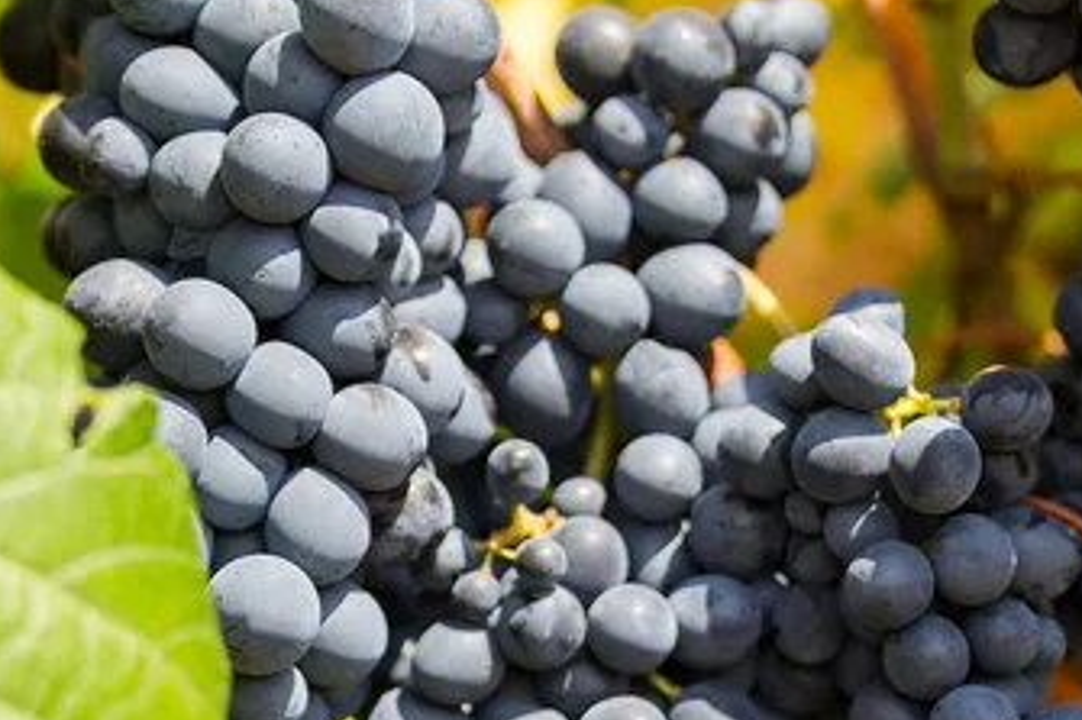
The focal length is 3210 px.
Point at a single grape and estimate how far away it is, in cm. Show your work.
Position in the image: (266, 615)
Endpoints: (250, 556), (279, 669)
Apparent span = √((279 - 250)² + (669 - 556)²) = 117 px
Physical span ≈ 1.6 cm
Depth = focal length · physical span / apparent span = 3210 · 1.6 / 117 = 43.9 cm
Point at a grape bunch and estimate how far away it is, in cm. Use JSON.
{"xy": [260, 208], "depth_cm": 43.3}
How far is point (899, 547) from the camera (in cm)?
45.0
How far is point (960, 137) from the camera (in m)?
0.569
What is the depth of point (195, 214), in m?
0.440
